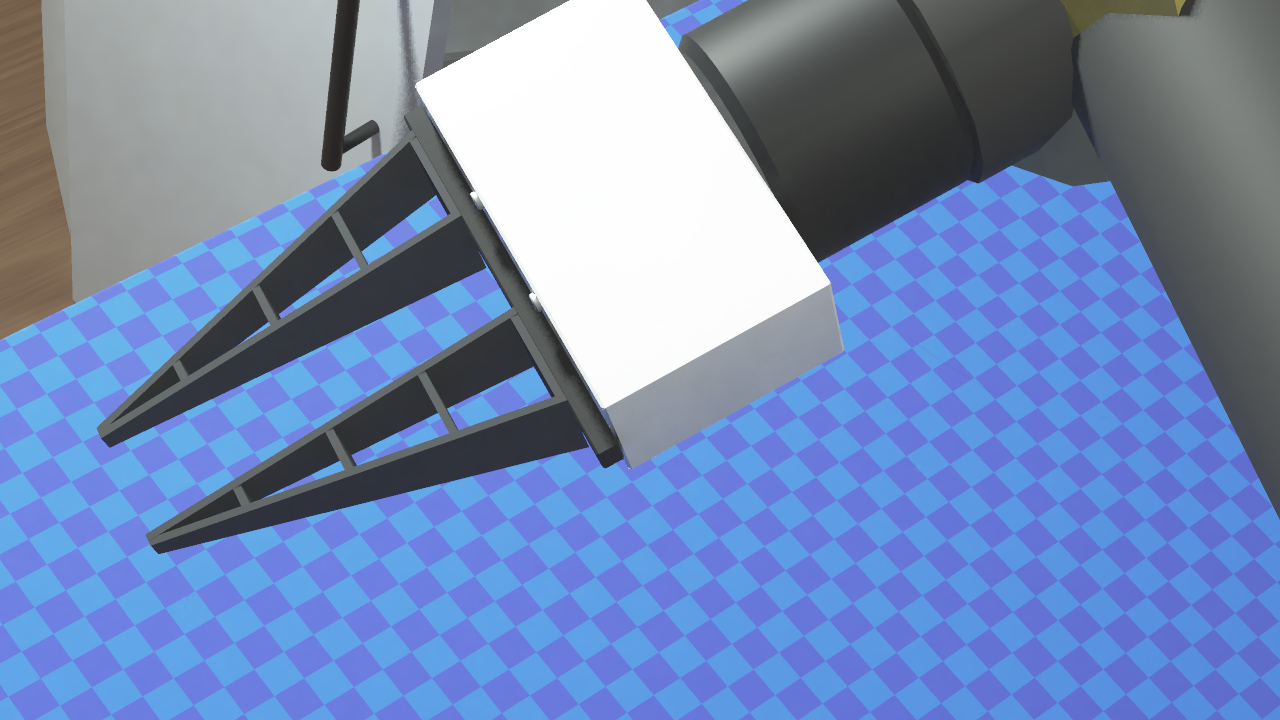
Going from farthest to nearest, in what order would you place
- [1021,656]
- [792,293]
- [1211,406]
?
[1211,406], [1021,656], [792,293]

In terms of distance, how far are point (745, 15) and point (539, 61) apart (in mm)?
55

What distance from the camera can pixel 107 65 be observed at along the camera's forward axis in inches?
60.06

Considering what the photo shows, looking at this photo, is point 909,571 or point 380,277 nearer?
point 380,277

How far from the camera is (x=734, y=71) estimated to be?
1.966ft

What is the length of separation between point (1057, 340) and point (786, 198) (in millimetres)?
390

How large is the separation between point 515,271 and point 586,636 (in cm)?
26.3

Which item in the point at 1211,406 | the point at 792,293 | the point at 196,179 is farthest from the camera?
the point at 196,179

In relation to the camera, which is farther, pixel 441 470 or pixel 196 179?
pixel 196 179

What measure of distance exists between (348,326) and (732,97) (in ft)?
0.390

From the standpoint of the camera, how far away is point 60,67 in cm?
169.4

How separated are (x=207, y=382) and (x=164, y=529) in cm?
4.1

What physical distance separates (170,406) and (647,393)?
12.7 centimetres

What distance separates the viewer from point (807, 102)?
1.953ft

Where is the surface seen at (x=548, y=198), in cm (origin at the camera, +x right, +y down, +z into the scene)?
(-2.3, -4.0, 61.0)

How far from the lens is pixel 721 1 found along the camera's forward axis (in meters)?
1.040

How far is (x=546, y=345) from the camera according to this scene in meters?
0.609

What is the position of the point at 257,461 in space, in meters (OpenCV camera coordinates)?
(-0.137, 0.036, 0.871)

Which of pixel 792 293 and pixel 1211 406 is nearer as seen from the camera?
pixel 792 293

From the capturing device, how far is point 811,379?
3.063ft

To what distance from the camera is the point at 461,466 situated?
23.95 inches

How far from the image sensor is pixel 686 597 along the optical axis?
0.869 metres

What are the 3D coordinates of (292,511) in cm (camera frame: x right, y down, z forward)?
(-8.7, 3.8, 60.7)
